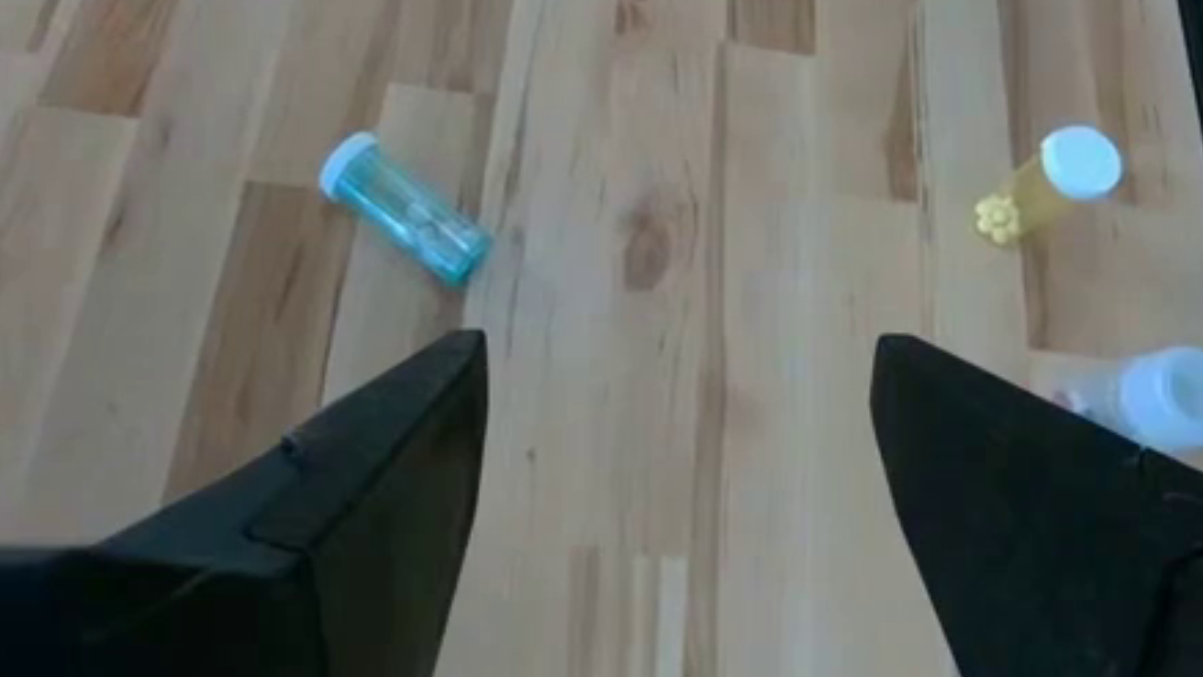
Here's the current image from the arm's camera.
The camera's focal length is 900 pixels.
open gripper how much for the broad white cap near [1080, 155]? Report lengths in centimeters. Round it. 3 cm
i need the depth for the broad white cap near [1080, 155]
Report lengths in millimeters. 316 mm
